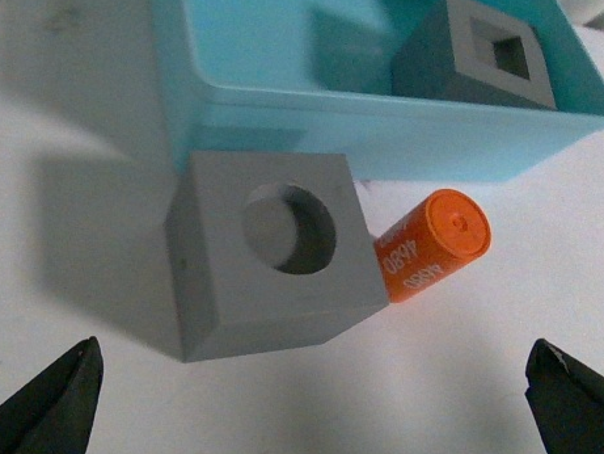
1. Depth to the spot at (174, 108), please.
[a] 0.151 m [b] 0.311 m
[b]
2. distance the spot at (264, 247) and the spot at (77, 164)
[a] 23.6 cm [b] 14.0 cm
[b]
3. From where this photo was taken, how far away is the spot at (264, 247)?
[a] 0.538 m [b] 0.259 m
[b]
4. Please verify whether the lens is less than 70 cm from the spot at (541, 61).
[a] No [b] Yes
[b]
